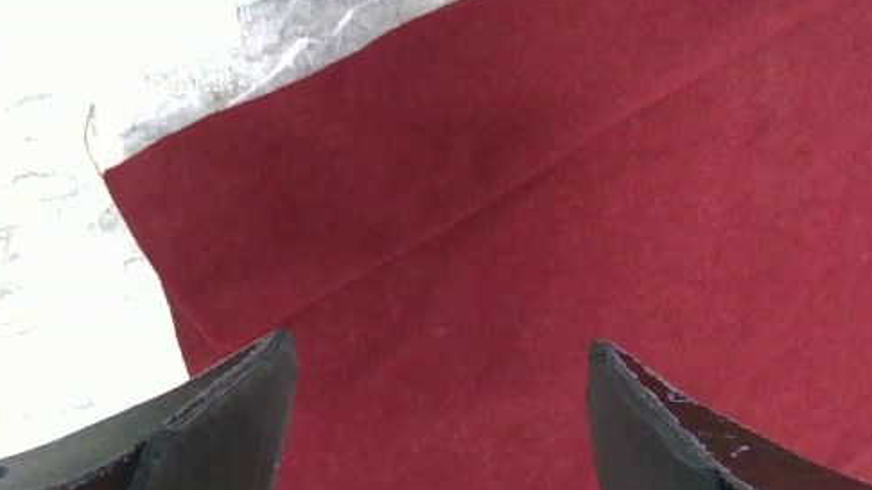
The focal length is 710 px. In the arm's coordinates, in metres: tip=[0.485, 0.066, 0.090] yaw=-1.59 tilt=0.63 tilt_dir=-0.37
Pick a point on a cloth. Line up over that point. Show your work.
Cloth: pixel (729, 140)
Spot straight below the gripper: (392, 260)
Offset right in the image ≈ 0.110 m
Offset up in the image ≈ 0.035 m
Image right, in the arm's axes = (cos(yaw), sin(yaw)) = (cos(-1.59), sin(-1.59)) = (-0.019, -1.000)
Image up, in the arm's axes = (-sin(yaw), cos(yaw)) = (1.000, -0.019)
Move = offset right · image right + offset up · image up = 0.110 · (-0.019, -1.000) + 0.035 · (1.000, -0.019) = (0.033, -0.111) m
Goal = tip + move = (0.485, 0.066) + (0.033, -0.111) = (0.518, -0.045) m
Length of the move = √(0.033² + (-0.111)²) = 0.116 m
Lined up before the move (within 0.02 m)? 0.116 ≥ 0.02, so no
